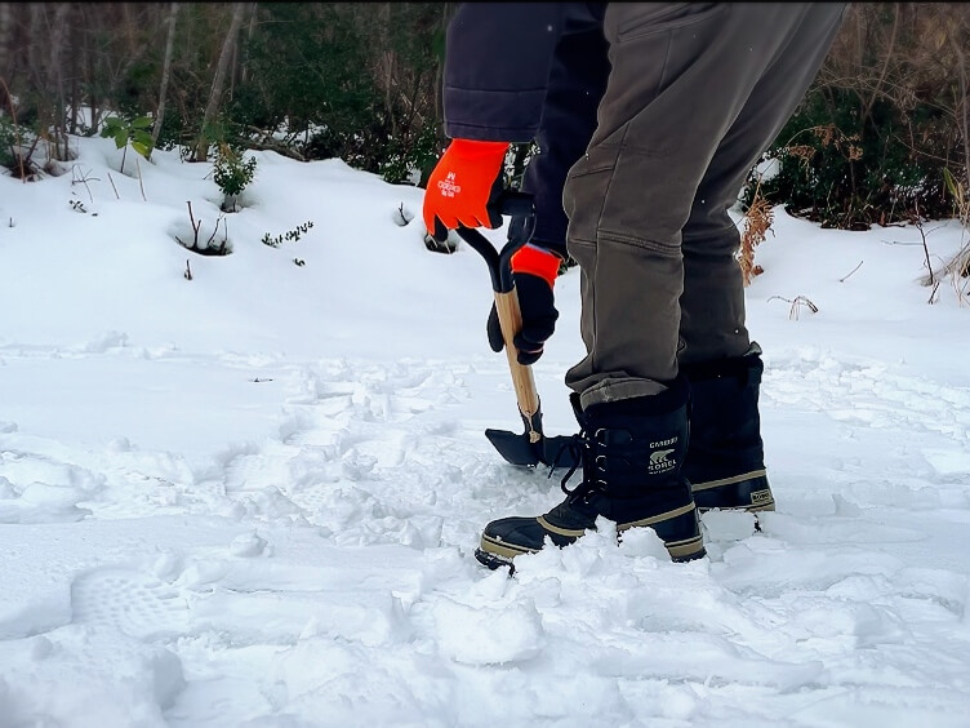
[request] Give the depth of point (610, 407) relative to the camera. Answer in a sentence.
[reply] Looking through the camera, point (610, 407) is about 6.1 feet away.
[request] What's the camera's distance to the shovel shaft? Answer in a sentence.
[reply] From where the picture was taken, the shovel shaft is about 7.3 feet away.
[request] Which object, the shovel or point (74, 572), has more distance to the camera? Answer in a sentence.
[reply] Between the shovel and point (74, 572), the more distant from the lens is the shovel.
